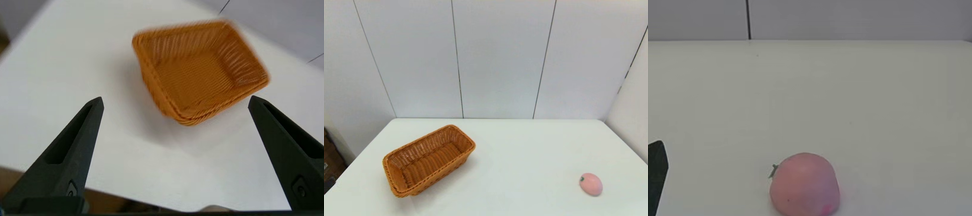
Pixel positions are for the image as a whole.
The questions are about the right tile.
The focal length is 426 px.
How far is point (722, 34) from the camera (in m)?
0.686
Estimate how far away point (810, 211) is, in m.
0.355
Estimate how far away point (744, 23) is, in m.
0.674
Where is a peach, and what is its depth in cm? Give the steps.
Location: (804, 186)
Edge pixels: (769, 196), (836, 179)
Size in pixels = sqrt((836 - 769)**2 + (196 - 179)**2) = 69 px
Real size ~ 5.8 cm
Distance from the camera = focal length * real size / size in pixels = 426 * 5.8 / 69 = 35.8 cm
